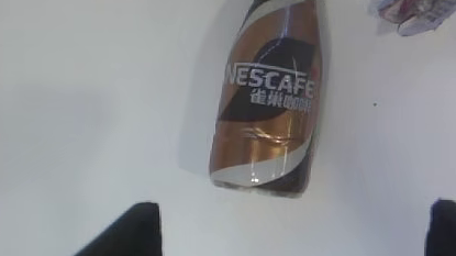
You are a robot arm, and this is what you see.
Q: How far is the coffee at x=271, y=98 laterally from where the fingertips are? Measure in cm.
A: Left 1.1 centimeters
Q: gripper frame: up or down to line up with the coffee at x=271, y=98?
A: Down
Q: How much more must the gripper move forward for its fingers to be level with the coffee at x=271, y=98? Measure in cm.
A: 17.0 centimeters
